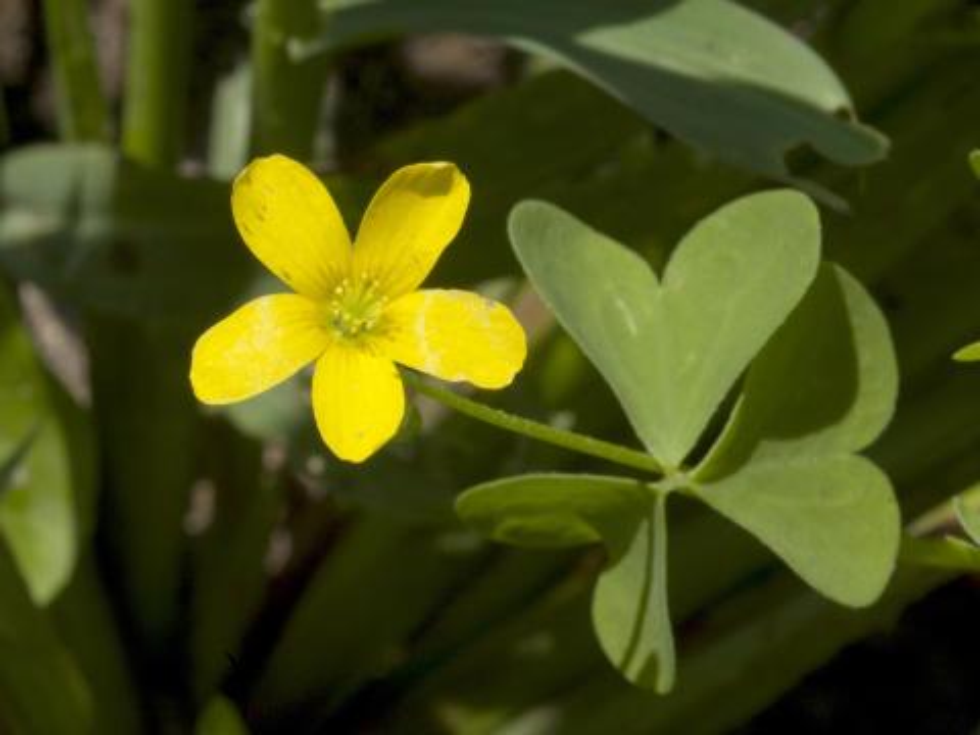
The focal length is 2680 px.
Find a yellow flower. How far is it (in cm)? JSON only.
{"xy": [354, 303], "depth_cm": 12.7}
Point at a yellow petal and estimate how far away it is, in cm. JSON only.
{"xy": [290, 225], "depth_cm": 12.5}
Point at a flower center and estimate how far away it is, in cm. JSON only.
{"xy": [356, 307], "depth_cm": 12.6}
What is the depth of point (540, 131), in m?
0.171
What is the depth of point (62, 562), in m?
0.166
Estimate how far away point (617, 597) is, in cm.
13.6
